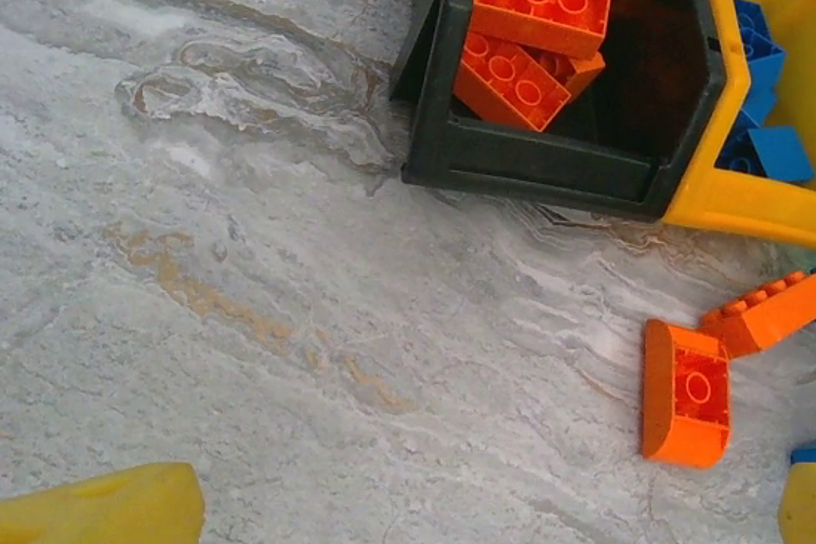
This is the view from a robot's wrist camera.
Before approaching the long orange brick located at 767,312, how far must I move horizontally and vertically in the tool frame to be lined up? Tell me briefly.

You'd move 5.1 in right and 2.3 in down.

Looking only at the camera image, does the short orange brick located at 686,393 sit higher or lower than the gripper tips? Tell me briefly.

The short orange brick located at 686,393 is higher in the camera image.

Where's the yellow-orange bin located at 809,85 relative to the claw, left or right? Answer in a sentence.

Compared with the jaws, the yellow-orange bin located at 809,85 is off to the right.

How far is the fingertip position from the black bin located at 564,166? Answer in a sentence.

The straight-line distance between the gripper tips and the black bin located at 564,166 is 6.6 in.

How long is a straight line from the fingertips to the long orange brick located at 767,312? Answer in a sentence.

Distance from the claw tips to the long orange brick located at 767,312 is estimated at 8.7 in.

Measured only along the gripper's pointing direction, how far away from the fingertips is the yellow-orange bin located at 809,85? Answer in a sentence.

Projected onto the approach axis, the distance from the fingertips to the yellow-orange bin located at 809,85 comes to 10.8 in.

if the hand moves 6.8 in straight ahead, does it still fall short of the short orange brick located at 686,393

No

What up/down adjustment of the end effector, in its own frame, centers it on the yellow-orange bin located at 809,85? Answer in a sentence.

Measured in the wrist cam image, the yellow-orange bin located at 809,85's vertical distance from the end effector's aim line is 1.2 in up.

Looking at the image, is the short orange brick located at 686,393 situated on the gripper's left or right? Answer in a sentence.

Aligning the TCP with the short orange brick located at 686,393 requires a shift to the right.

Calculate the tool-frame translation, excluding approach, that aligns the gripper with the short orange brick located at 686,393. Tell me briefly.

You'd move 3.3 in right and 3.1 in down.

